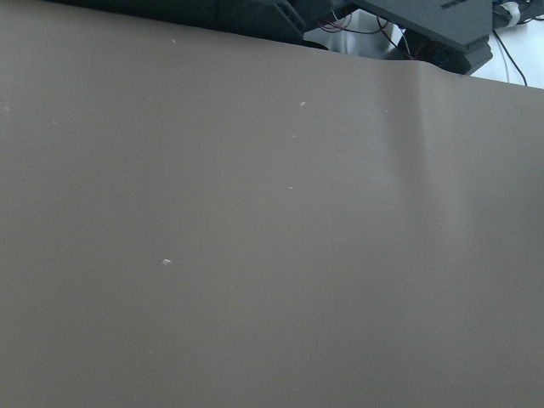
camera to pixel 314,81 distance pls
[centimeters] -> 49.5 centimeters.
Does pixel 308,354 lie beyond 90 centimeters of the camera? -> No.
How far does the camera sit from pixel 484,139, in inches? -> 20.1 inches.
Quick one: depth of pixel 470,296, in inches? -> 18.0 inches.
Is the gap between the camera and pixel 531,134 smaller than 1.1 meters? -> Yes.
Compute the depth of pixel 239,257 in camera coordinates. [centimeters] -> 43.0 centimeters.
